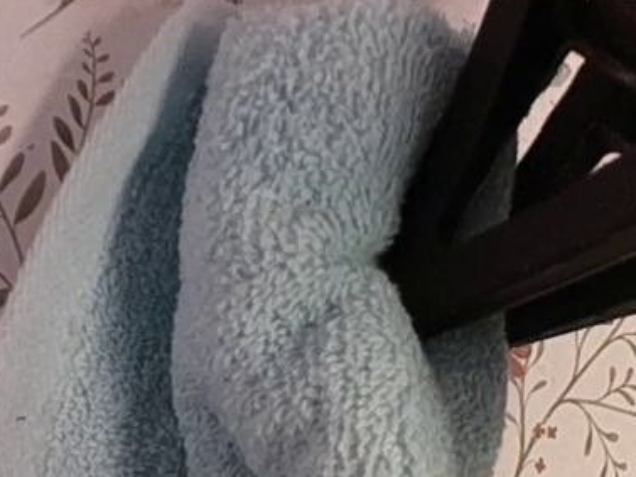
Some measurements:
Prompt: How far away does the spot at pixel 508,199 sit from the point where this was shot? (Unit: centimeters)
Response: ~11.4 cm.

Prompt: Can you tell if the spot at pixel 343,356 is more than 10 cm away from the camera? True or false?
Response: False.

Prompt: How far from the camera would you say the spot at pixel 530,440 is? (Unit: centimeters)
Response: ~14.0 cm.

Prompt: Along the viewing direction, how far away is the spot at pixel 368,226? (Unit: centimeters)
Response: ~9.3 cm.

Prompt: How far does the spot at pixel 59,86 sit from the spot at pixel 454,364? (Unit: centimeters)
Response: ~11.2 cm.

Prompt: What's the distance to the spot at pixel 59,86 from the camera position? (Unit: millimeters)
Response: ~130 mm.

